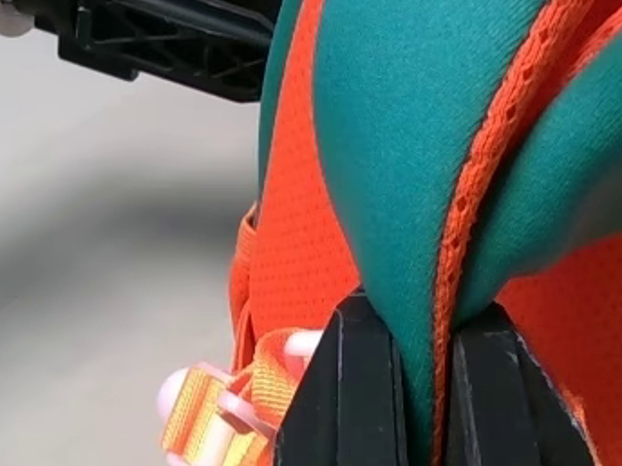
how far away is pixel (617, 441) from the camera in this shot 15.7 centimetres.
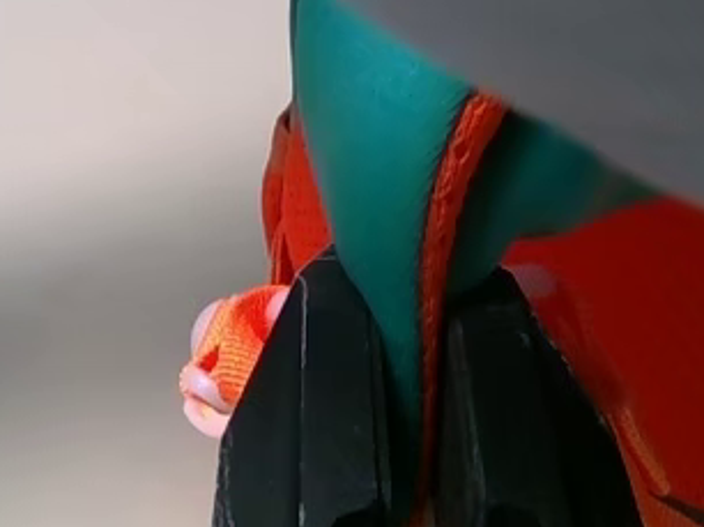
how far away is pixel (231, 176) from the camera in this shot 37.7 centimetres.
